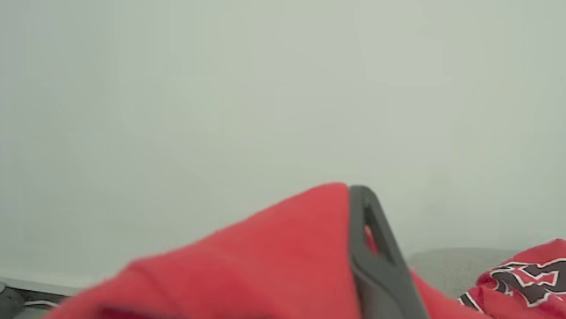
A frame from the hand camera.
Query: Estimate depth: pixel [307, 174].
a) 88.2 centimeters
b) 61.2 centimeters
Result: b
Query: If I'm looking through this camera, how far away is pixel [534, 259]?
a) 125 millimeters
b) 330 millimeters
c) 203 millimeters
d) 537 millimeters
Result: b
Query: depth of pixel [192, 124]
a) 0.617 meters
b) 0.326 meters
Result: a
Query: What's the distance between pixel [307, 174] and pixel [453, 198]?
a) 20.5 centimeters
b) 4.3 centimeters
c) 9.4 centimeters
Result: a
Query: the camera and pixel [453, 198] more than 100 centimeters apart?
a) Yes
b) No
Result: b
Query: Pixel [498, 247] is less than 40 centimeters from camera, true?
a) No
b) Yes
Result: a
